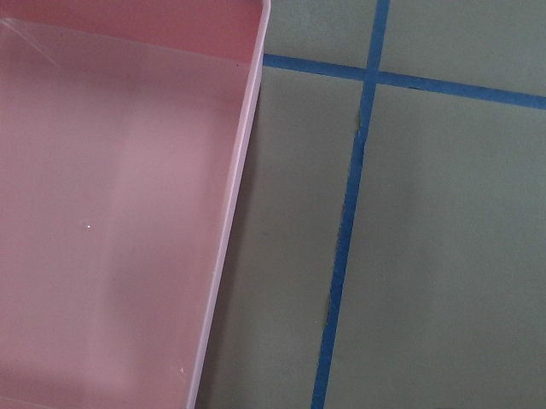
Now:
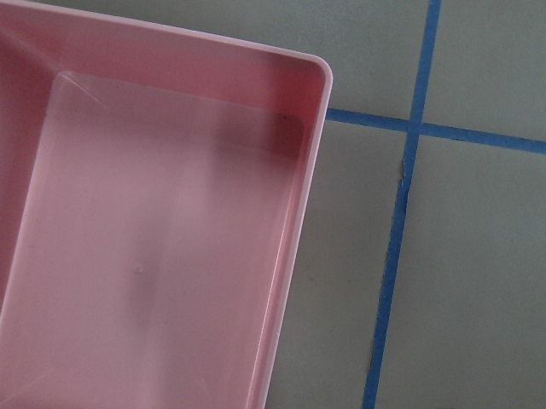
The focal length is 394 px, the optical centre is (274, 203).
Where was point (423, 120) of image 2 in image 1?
[380, 69]
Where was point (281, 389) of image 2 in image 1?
[236, 347]
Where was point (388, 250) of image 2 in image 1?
[344, 202]
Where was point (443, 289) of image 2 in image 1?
[400, 242]
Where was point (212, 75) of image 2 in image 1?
[154, 14]
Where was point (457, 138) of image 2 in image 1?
[415, 87]
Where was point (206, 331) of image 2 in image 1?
[157, 288]
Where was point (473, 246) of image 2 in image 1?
[430, 198]
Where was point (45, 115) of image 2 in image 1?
out of view
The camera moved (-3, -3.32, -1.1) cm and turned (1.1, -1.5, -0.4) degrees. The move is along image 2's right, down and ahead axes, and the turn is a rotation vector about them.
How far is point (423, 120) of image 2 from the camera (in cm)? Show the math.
Same point in image 1: (380, 69)
Lens distortion: small
With the camera's turn undone = (380, 69) rotated by (-1.1, 1.5, 0.4) degrees = (391, 77)
Parallax in y = 77 − 120 = -43 px
Pixels from centre = 77 − 203 = -126 px
Depth = (focal length × move down − pixels from centre × move ahead) ÷ parallax = (394 × (-3.32) − (-126) × (-1.1)) ÷ (-43) = (-1308.08 − 138.6) ÷ (-43) = -1446.68 ÷ (-43) = 33.6 cm
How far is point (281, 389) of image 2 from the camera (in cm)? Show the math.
Same point in image 1: (236, 347)
Lens distortion: small
With the camera's turn undone = (236, 347) rotated by (-1.1, 1.5, 0.4) degrees = (245, 355)
Parallax in x = 245 − 281 = -36 px
Pixels from centre = 245 − 274 = -29 px
Depth = (focal length × move right − pixels from centre × move ahead) ÷ parallax = (394 × (-3) − (-29) × (-1.1)) ÷ (-36) = (-1182 − 31.9) ÷ (-36) = -1213.9 ÷ (-36) = 33.7 cm
